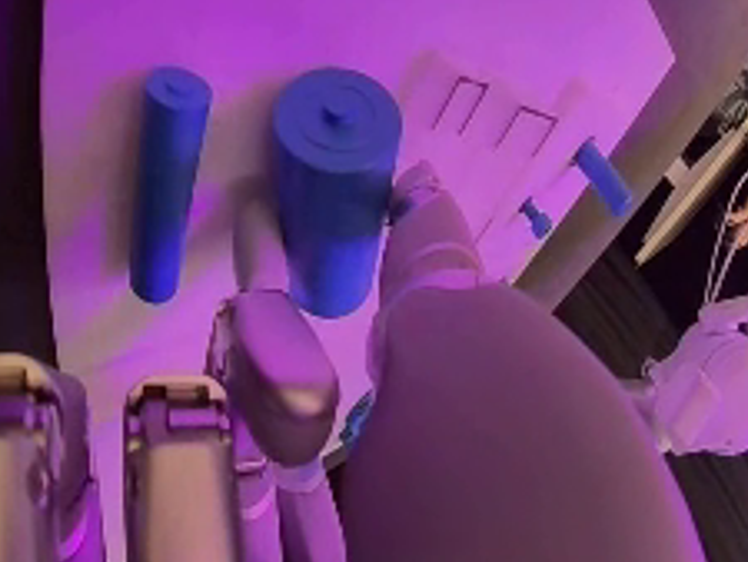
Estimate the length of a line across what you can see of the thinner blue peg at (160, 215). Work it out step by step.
Physical size ≈ 4.9 cm
Edges: (148, 300), (181, 70)
Apparent size = √((181 - 148)² + (300 - 70)²) = 232 px
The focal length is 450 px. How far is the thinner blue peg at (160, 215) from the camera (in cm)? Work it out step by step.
Depth = focal length × physical size / apparent size = 450 × 4.9 / 232 = 9.5 cm
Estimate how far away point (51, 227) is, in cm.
9.3
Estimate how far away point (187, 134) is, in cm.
8.6
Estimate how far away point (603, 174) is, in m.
0.245
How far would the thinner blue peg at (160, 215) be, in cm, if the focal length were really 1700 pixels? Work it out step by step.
Depth = focal length × physical size / apparent size = 1700 × 4.9 / 232 = 35.9 cm
